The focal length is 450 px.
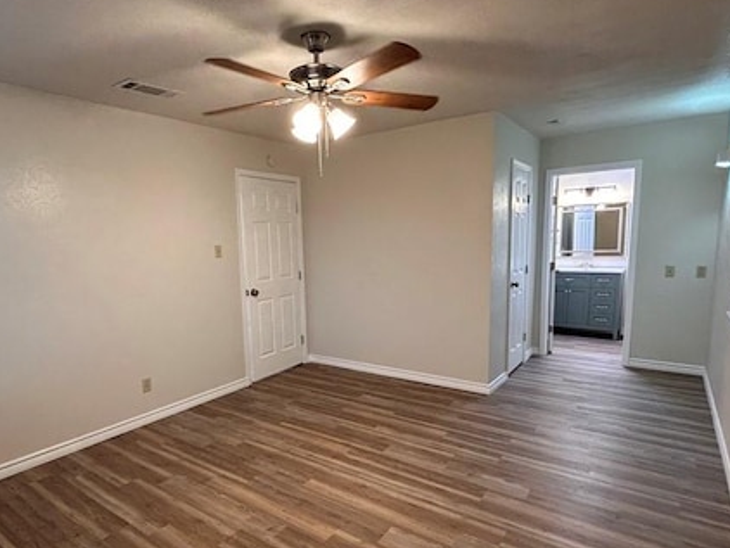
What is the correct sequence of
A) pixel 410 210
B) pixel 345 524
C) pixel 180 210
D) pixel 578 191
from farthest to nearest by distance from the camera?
pixel 578 191, pixel 410 210, pixel 180 210, pixel 345 524

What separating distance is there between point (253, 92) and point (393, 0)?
1.42 metres

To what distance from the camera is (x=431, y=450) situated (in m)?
3.10

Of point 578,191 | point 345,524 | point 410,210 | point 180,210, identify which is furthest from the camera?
point 578,191

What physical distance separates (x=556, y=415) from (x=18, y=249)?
161 inches

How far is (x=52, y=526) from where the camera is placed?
2.20 meters

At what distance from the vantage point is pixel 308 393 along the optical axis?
425 centimetres

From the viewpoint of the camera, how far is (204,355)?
4020 mm

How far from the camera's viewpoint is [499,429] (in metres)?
3.43

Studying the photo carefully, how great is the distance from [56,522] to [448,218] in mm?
3657

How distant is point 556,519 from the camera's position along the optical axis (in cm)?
237

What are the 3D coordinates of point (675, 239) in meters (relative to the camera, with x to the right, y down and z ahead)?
(2.97, -0.30, 4.73)

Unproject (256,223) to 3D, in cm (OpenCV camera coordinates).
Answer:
(-111, -49, 453)

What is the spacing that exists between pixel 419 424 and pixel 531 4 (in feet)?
9.01

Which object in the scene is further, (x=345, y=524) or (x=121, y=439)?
(x=121, y=439)

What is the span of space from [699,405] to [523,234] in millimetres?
2114

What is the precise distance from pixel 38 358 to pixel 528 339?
15.7 feet

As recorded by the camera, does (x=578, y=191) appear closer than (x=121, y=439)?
No

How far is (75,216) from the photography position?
121 inches

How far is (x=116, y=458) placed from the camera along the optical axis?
9.60 ft

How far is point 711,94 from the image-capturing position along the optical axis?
3.78 metres

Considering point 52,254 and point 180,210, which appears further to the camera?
point 180,210

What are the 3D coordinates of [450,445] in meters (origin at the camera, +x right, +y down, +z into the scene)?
(0.58, 1.22, 3.18)
